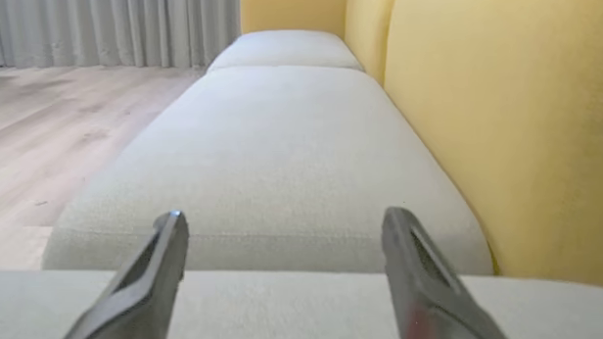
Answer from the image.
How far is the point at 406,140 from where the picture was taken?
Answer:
Roughly 33.1 in from the viewpoint.
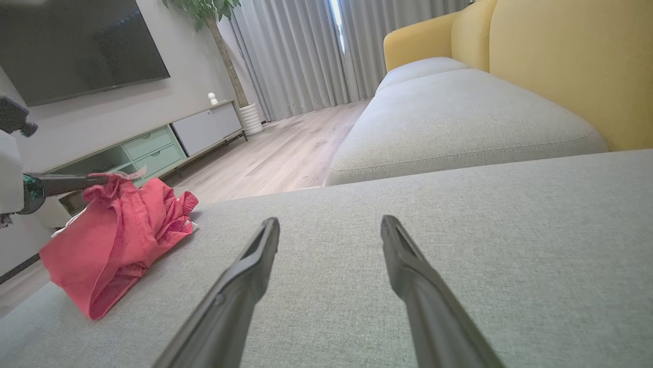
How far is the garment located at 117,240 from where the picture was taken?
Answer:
Roughly 11.8 in from the viewpoint.
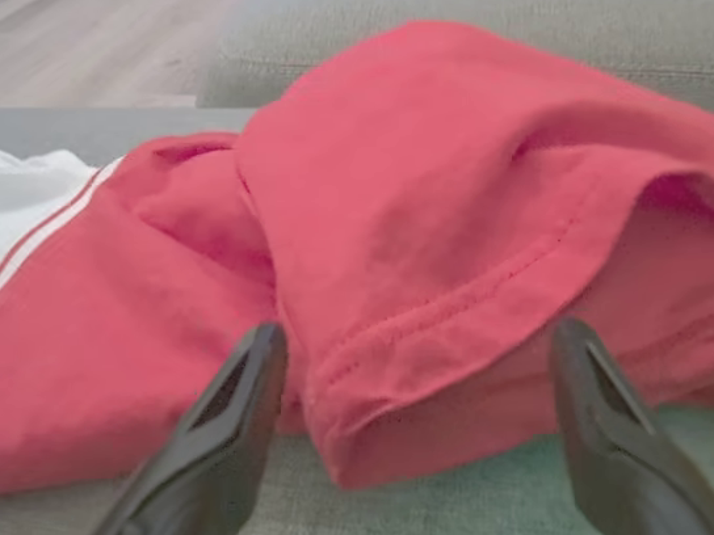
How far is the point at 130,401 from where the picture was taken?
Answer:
Roughly 5.6 in from the viewpoint.
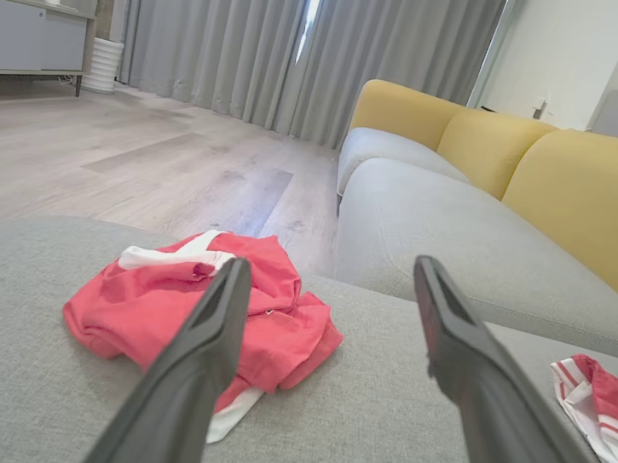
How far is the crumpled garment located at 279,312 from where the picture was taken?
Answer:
Roughly 11.3 in from the viewpoint.
